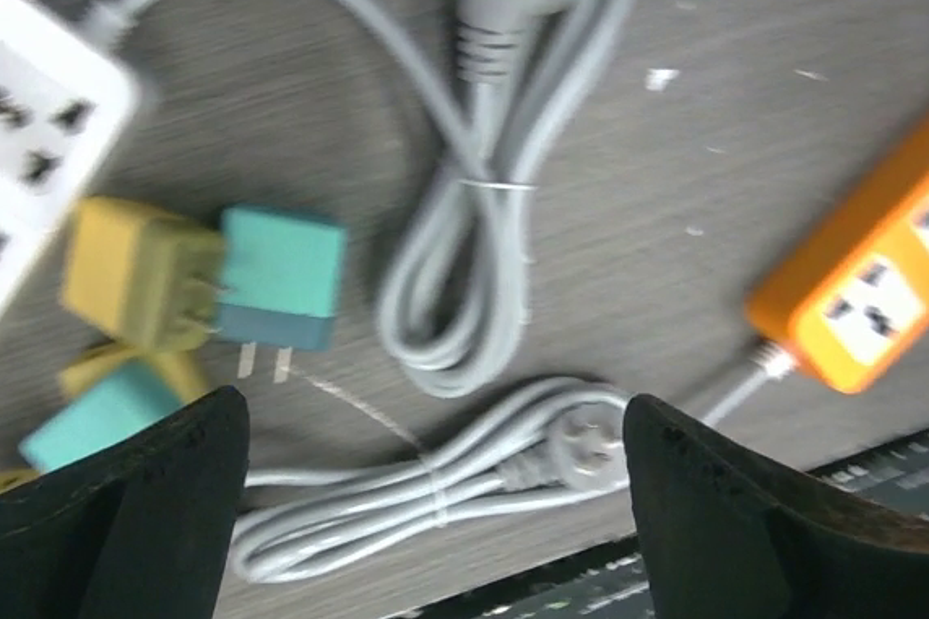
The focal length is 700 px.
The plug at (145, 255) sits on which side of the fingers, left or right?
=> I'm going with left.
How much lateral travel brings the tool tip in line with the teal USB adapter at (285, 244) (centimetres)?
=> Roughly 5.1 centimetres left for the teal USB adapter at (285, 244).
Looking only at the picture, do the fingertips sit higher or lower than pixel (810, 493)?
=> The fingertips are higher in the picture.
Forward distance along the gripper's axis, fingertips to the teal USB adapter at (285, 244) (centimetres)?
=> I'd say 8.7 centimetres.
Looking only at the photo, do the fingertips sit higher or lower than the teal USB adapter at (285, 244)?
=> The fingertips are lower in the photo.
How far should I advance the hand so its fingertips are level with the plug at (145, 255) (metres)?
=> Roughly 0.068 metres.
